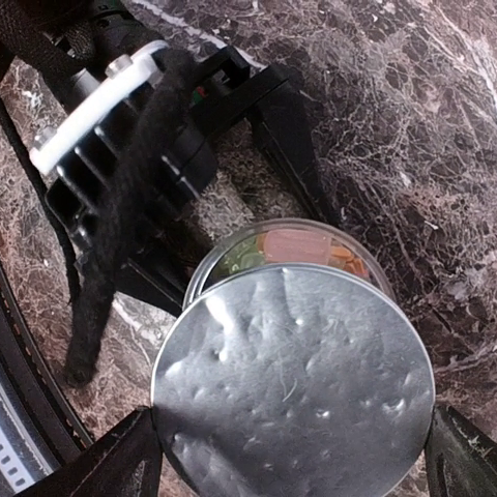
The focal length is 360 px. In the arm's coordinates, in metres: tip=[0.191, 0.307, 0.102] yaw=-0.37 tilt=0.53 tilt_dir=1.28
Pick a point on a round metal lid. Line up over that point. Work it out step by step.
Round metal lid: pixel (293, 383)
Where the gripper would land: (292, 429)
Offset right in the picture ≈ 0.001 m
Offset up in the picture ≈ 0.015 m
Picture right, in the arm's axes = (cos(yaw), sin(yaw)) = (cos(-0.37), sin(-0.37)) = (0.932, -0.362)
Picture up, in the arm's axes = (-sin(yaw), cos(yaw)) = (0.362, 0.932)
Move = offset right × picture right + offset up × picture up = 0.001 × (0.932, -0.362) + 0.015 × (0.362, 0.932) = (0.006, 0.014) m
Target = tip + move = (0.191, 0.307) + (0.006, 0.014) = (0.197, 0.321) m
Length of the move = √(0.006² + 0.014²) = 0.015 m
Lined up already (within 0.02 m)? 0.015 < 0.02, so yes
